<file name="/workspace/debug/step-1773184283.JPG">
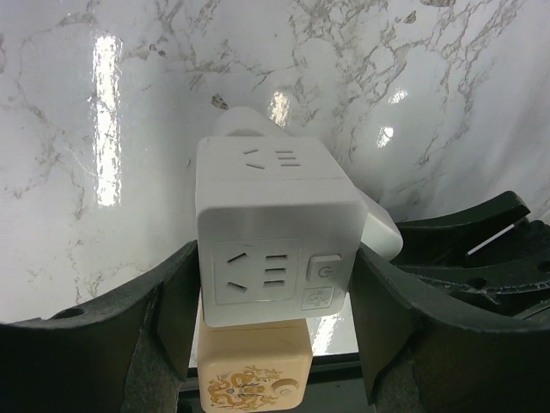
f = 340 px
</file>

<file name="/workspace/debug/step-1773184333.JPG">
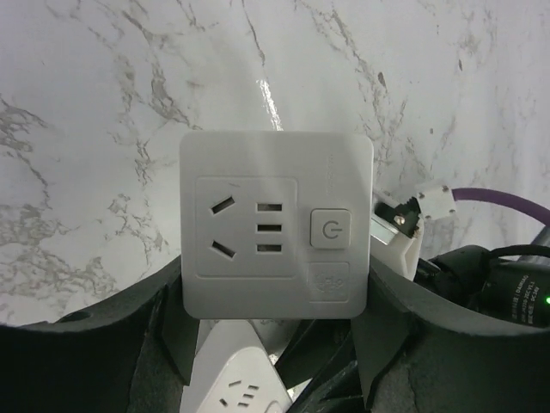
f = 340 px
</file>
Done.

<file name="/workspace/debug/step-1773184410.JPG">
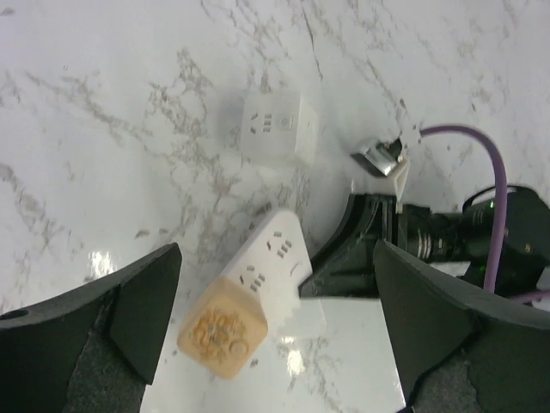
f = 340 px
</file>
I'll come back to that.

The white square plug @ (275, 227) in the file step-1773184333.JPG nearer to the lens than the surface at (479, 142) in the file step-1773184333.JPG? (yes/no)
Yes
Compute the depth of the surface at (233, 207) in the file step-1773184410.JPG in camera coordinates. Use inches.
14.3 inches
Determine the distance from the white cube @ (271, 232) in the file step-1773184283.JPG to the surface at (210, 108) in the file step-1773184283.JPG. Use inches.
4.3 inches
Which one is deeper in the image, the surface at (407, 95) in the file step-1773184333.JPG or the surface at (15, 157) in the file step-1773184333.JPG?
The surface at (407, 95) in the file step-1773184333.JPG
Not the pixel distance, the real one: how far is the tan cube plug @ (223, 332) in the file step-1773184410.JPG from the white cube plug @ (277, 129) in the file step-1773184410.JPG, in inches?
7.0 inches
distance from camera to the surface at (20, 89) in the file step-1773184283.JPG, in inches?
6.5 inches
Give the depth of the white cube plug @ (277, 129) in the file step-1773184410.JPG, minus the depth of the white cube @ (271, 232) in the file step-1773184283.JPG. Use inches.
7.6 inches
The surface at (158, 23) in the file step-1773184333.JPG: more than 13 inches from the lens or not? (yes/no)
No
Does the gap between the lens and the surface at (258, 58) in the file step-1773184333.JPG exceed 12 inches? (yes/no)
No
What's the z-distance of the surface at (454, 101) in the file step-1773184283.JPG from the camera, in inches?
9.3 inches
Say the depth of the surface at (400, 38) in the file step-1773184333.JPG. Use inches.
11.5 inches
